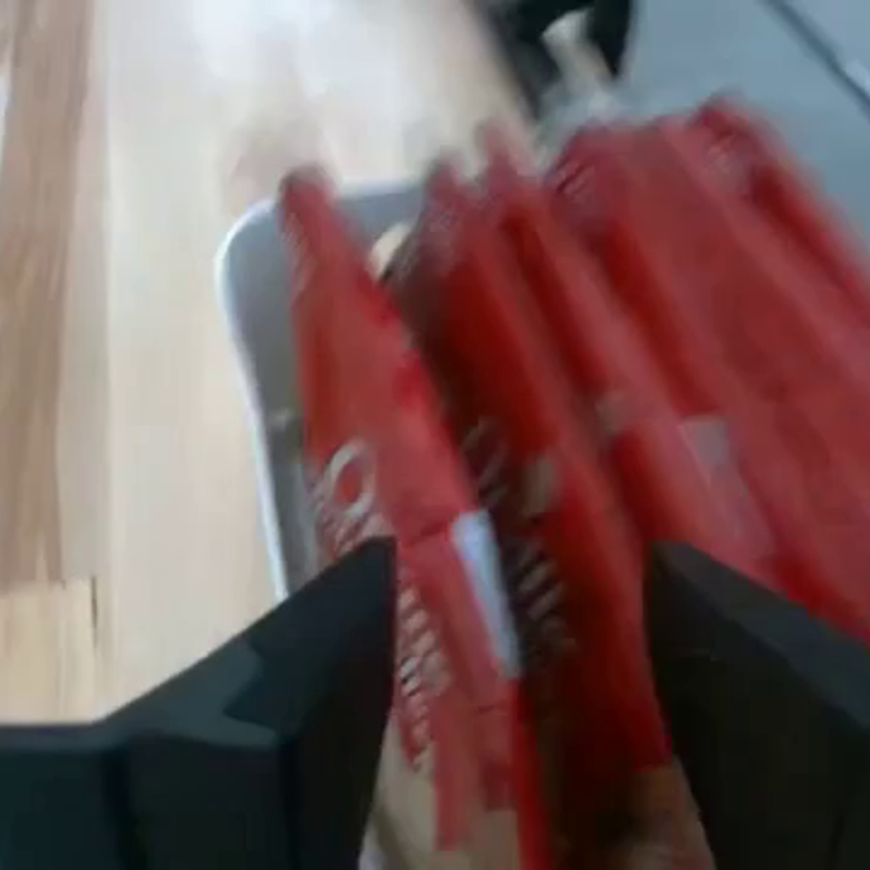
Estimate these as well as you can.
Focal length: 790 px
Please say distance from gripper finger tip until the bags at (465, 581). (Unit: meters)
0.011
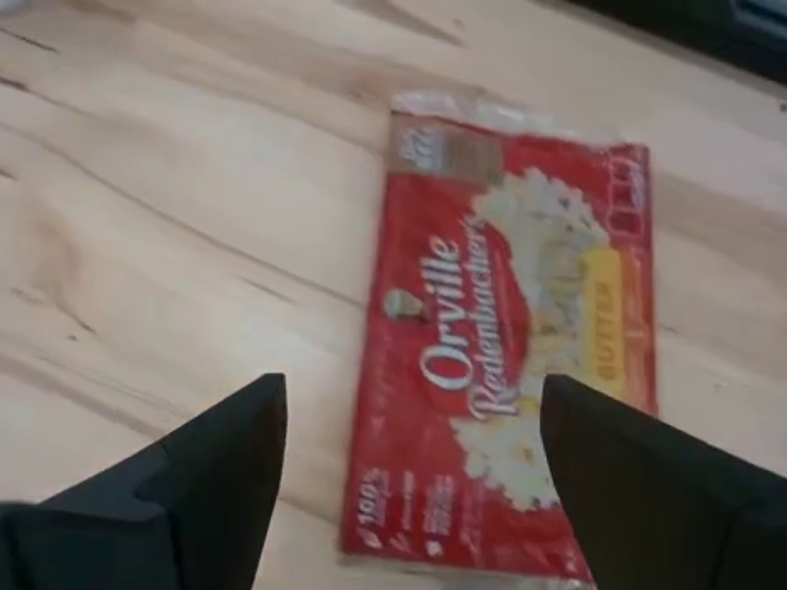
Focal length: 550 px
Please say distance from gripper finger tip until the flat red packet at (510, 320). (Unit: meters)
0.082
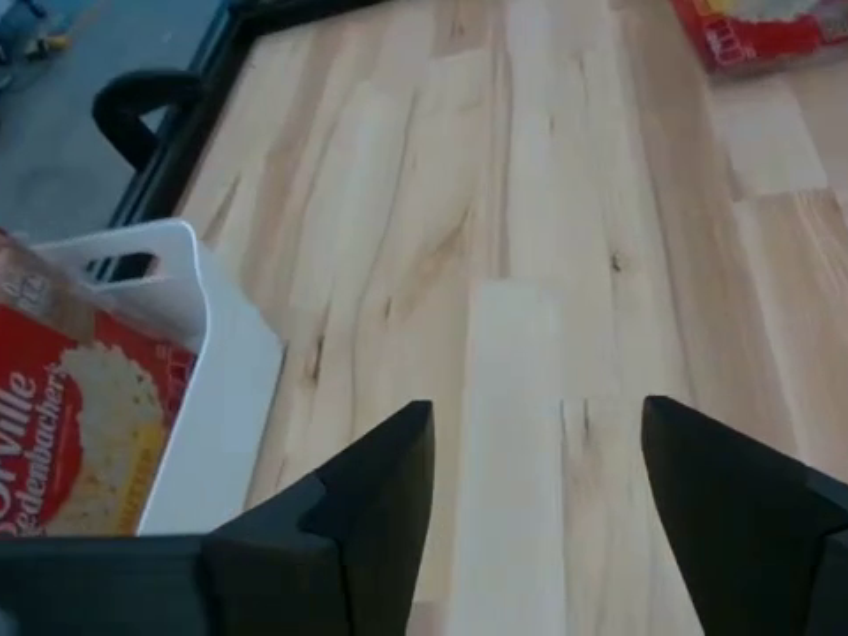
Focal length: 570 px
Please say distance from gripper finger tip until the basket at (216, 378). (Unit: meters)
0.185
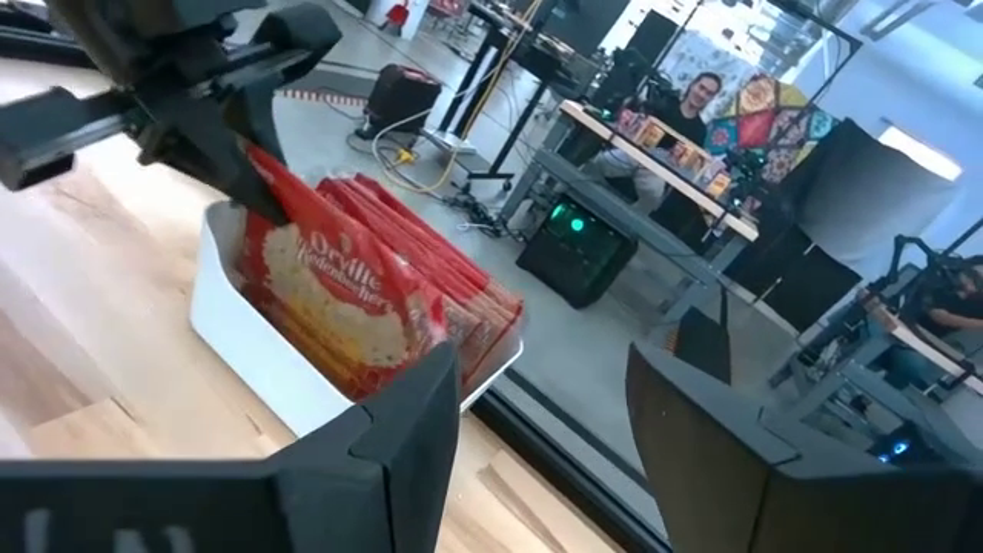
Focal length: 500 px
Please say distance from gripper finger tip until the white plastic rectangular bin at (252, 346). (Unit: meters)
0.246
